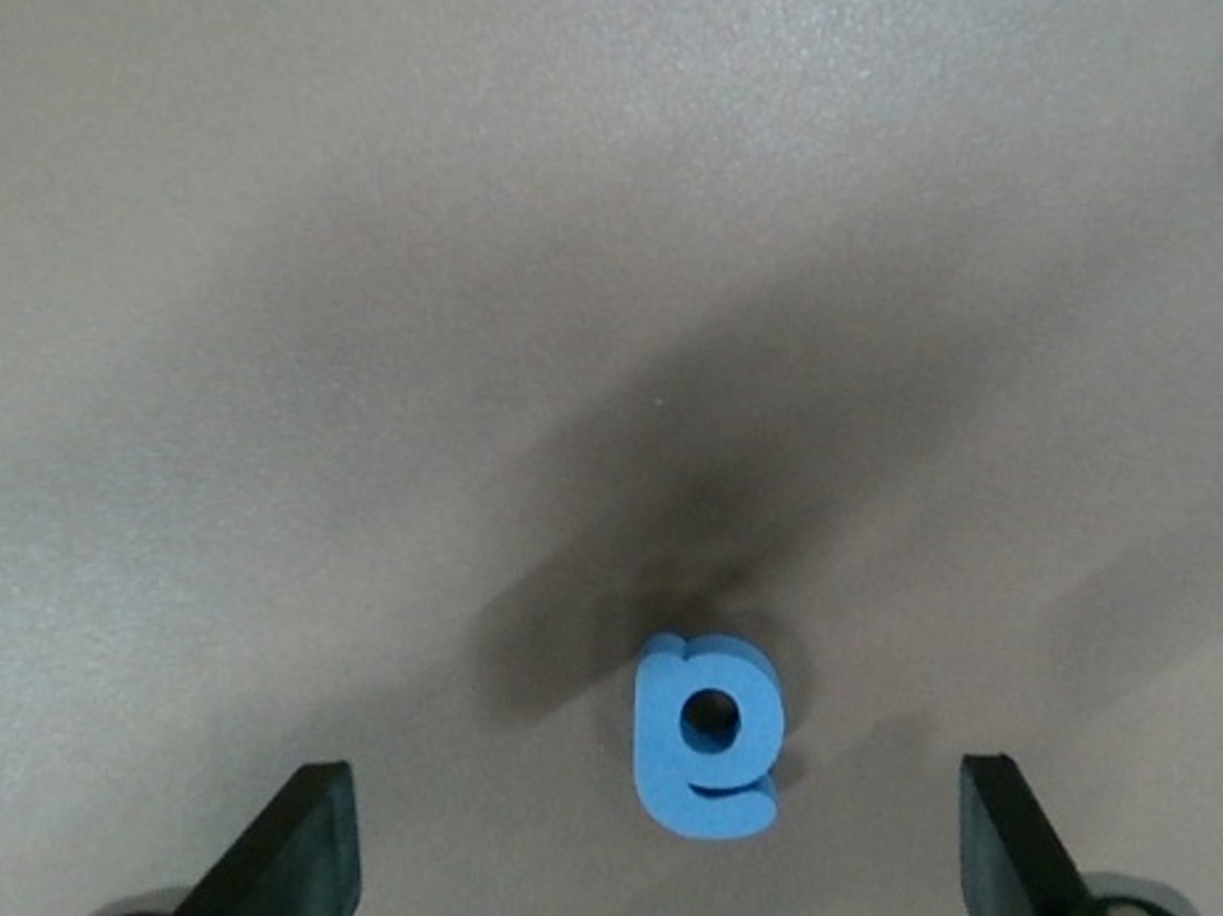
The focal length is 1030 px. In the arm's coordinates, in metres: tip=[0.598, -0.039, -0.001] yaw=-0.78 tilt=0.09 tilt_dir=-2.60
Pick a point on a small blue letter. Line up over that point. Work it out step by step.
Small blue letter: at (710, 739)
Spot straight below the gripper: (661, 771)
Gap right in the picture ≈ 0.009 m
Gap up in the picture ≈ 0.010 m
Picture right, in the arm's axes = (cos(yaw), sin(yaw)) = (cos(-0.78), sin(-0.78)) = (0.711, -0.703)
Picture up, in the arm's axes = (-sin(yaw), cos(yaw)) = (0.703, 0.711)
Move = gap right * picture right + gap up * picture up = 0.009 * (0.711, -0.703) + 0.010 * (0.703, 0.711) = (0.013, 0.001) m
Target = tip + move = (0.598, -0.039) + (0.013, 0.001) = (0.611, -0.038) m
Length of the move = sqrt(0.013^2 + 0.001^2) = 0.013 m
Lined up before the move (within 0.02 m)? 0.013 < 0.02, so yes
